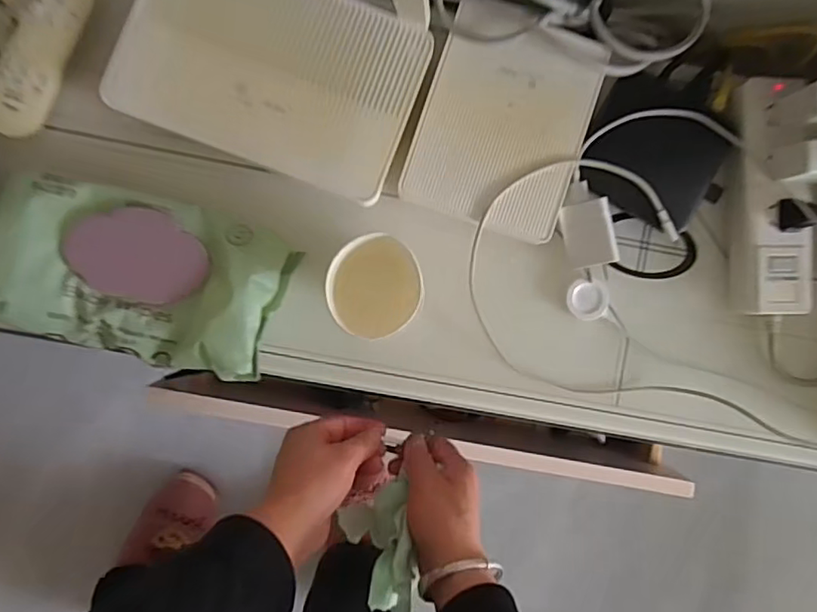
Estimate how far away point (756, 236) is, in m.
0.465
